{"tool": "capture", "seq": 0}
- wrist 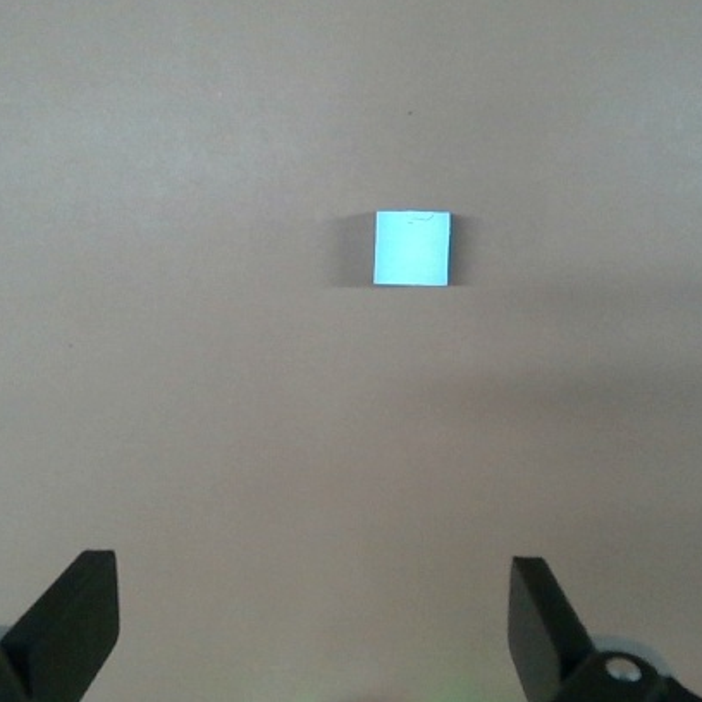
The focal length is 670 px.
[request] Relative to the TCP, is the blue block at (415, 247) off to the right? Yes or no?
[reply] yes
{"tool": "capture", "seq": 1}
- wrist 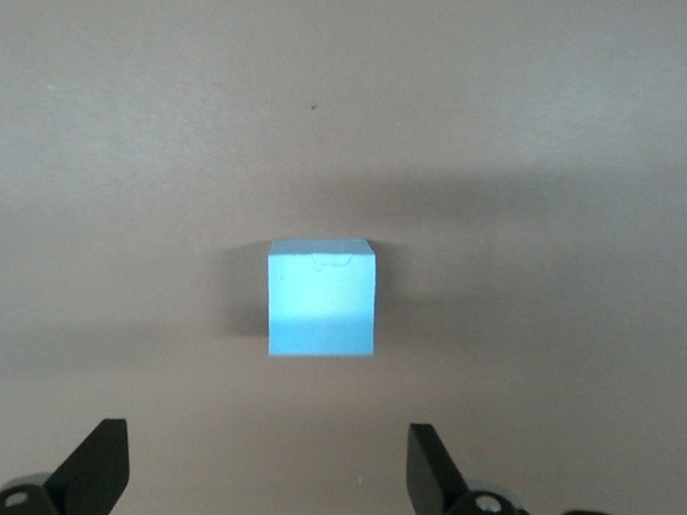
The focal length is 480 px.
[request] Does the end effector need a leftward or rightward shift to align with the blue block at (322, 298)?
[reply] right
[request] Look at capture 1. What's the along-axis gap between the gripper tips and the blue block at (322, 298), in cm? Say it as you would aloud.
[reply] ten centimetres
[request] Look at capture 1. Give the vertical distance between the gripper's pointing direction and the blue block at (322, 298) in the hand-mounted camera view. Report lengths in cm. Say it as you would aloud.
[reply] four centimetres up
